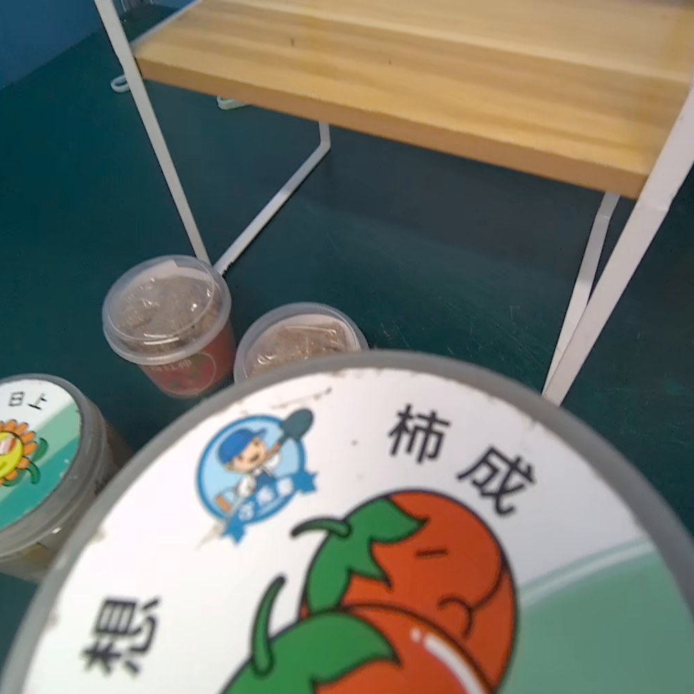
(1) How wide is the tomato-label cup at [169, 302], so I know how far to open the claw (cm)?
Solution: Somewhere near 7.8 cm.
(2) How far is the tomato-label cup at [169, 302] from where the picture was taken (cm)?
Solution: Depth: 31.2 cm.
